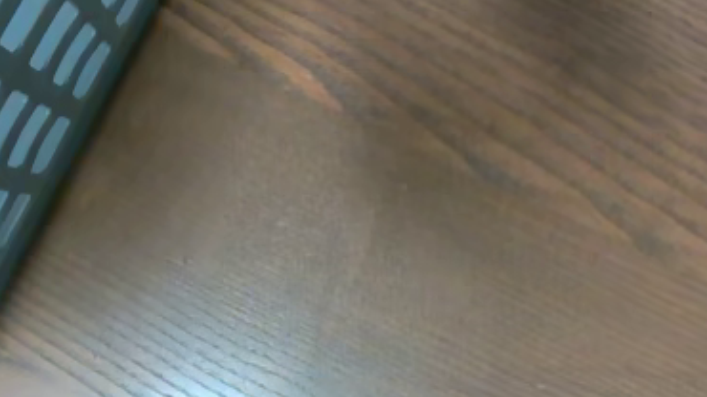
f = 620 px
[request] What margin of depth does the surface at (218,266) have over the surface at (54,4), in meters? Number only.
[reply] 0.099
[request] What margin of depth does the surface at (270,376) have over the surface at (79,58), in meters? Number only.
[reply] 0.057
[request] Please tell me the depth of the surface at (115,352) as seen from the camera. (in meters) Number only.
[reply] 0.305
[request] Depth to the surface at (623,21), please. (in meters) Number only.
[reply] 0.327
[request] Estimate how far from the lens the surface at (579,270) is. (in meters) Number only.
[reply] 0.312
